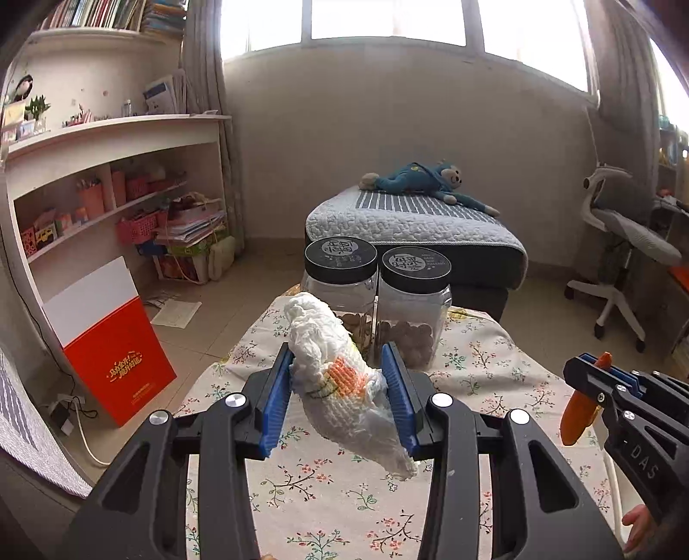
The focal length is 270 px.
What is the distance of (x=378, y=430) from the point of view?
0.09 meters

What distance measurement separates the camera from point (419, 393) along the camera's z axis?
0.08 m

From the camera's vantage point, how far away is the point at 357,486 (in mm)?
223

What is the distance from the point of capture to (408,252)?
353 millimetres

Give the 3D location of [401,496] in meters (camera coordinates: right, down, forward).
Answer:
(0.065, 0.222, 0.210)

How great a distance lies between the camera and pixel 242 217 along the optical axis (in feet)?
4.27

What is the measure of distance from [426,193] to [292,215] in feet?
2.24

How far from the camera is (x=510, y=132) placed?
0.87m

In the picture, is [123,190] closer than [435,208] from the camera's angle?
No

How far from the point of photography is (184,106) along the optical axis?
884mm

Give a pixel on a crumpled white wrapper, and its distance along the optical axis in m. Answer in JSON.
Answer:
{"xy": [340, 379], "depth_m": 0.097}

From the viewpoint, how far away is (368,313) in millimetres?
338

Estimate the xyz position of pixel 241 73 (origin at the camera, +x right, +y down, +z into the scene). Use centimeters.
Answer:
(-47.6, -103.4, 92.5)

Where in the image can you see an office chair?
[622, 238]

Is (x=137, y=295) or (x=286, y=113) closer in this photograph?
(x=137, y=295)

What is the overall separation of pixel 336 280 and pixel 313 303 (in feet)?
0.64

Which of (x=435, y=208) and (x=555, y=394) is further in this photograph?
(x=435, y=208)

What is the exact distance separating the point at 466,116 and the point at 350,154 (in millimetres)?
557

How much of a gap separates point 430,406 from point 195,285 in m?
1.23

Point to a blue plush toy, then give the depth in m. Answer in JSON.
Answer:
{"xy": [426, 181], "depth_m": 0.817}

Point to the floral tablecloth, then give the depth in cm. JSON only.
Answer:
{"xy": [482, 375], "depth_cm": 33.0}
